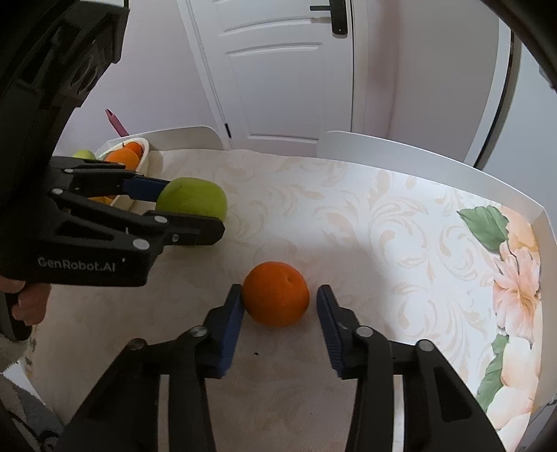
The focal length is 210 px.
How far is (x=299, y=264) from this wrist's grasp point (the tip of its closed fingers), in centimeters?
2.4

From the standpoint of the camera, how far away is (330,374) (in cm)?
9.7

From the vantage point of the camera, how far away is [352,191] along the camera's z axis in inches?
6.43

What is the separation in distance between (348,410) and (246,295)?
0.287 feet

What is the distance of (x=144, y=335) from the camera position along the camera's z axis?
119mm

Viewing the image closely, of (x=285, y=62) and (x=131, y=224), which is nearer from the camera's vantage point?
(x=131, y=224)

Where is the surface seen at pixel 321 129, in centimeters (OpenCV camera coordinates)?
(22.5, -57.0, 101.1)

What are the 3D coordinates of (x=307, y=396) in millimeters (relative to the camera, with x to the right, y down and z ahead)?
(15, 87, 92)

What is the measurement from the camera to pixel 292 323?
0.105 metres

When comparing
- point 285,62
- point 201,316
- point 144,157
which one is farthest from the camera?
point 285,62

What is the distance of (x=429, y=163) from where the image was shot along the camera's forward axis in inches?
5.43

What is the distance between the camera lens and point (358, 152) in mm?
161

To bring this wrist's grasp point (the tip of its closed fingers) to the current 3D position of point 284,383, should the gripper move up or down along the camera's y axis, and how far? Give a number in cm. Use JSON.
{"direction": "down", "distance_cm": 4.4}

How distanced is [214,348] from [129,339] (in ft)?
0.348

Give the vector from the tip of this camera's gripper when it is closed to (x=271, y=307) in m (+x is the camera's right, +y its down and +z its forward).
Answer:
(-0.005, -0.003, -0.031)

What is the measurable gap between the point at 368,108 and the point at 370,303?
1.007 m

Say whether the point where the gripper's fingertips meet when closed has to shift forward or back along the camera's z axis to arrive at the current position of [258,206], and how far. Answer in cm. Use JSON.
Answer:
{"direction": "forward", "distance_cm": 3.8}

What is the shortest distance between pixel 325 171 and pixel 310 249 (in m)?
0.076

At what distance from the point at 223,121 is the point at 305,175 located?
4.017ft

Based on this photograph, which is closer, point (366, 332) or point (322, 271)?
point (366, 332)

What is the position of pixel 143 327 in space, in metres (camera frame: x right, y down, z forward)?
(-0.099, 0.066, 0.123)

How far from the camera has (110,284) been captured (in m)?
0.061

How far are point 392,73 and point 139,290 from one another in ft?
3.438

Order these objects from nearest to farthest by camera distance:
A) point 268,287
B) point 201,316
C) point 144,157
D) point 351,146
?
point 268,287 → point 201,316 → point 351,146 → point 144,157

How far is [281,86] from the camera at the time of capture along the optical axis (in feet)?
2.825

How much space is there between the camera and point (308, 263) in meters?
0.136

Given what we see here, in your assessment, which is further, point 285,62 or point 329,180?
point 285,62
